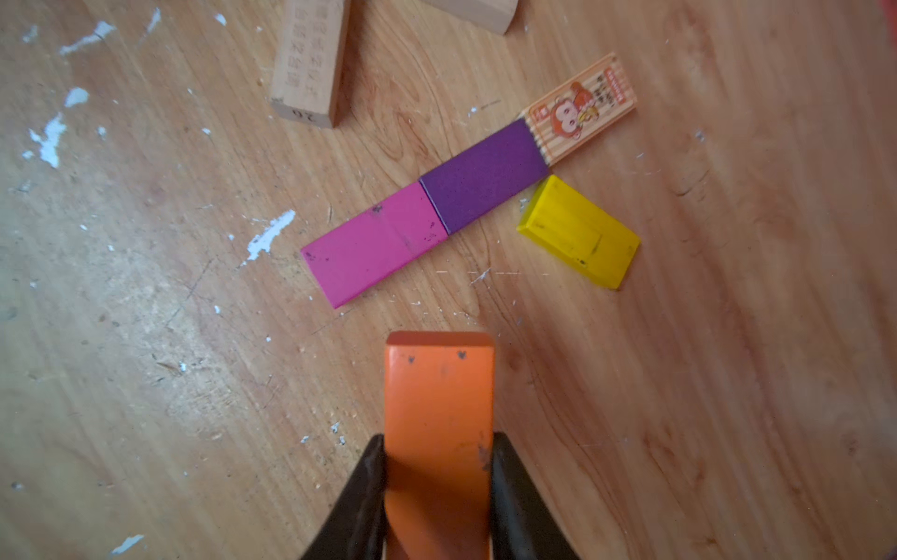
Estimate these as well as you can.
the yellow block located at (580, 233) max extent: 6.3cm
farther from lens, the magenta block located at (374, 245) or the orange block located at (438, 387): the magenta block
the yellow block located at (580, 233) width (real): 3.2cm
distance camera to the purple block located at (483, 182): 15.2cm
